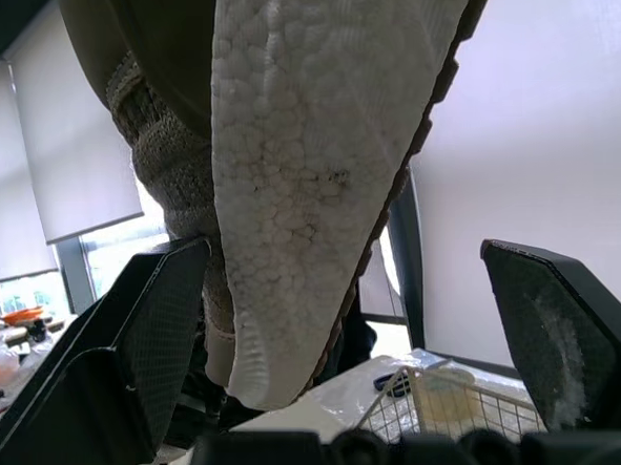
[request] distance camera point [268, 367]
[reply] About 12.0 cm from the camera.
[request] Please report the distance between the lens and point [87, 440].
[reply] 6.2 cm from the camera.
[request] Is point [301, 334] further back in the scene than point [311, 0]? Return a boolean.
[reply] true
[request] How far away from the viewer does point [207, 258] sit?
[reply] Roughly 10.3 cm from the viewpoint.
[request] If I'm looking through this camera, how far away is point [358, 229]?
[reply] Maybe 10.5 cm.
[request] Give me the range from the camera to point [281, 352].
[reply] Somewhere near 12.1 cm.
